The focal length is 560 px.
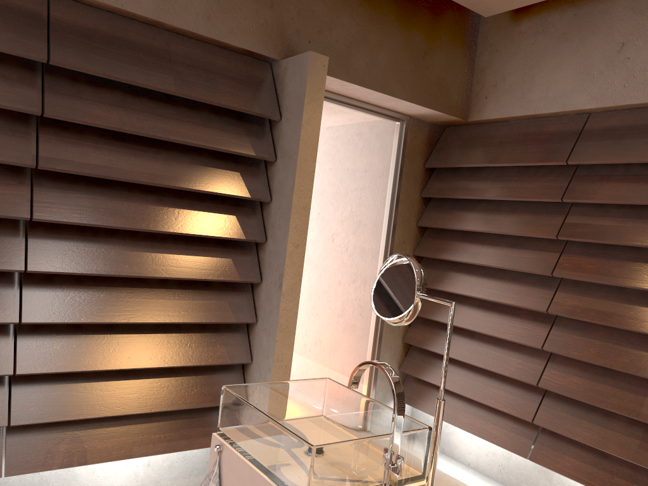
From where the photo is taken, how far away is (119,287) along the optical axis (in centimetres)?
230

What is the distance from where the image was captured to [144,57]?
89.3 inches

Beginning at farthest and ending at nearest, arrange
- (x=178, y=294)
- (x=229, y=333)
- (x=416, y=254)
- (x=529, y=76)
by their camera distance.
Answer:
(x=416, y=254) > (x=529, y=76) > (x=229, y=333) > (x=178, y=294)

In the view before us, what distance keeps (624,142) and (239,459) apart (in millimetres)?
2318

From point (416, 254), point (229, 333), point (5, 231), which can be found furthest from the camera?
point (416, 254)

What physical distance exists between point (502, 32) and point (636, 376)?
2022 millimetres

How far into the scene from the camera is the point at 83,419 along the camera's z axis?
2.20 meters

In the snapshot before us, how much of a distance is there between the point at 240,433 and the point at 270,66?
6.28ft

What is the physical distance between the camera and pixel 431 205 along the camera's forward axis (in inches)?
143

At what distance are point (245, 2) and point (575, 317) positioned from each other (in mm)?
2137

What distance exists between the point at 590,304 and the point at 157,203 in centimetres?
206

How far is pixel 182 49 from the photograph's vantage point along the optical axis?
241 centimetres

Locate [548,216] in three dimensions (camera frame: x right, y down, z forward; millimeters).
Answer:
(1176, -141, 2941)

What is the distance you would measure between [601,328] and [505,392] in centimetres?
64

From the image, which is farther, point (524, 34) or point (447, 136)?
point (447, 136)

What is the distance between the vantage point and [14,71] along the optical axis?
2.01m

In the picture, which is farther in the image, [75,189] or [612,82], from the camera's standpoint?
[612,82]

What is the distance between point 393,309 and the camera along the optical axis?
55.3 inches

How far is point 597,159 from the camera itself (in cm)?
270

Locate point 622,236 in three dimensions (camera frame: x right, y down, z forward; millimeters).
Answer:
(1374, -31, 2583)

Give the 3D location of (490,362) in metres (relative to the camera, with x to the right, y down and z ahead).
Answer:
(0.92, 0.66, 3.10)

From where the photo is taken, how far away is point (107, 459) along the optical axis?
2.26 m

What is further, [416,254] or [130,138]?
[416,254]
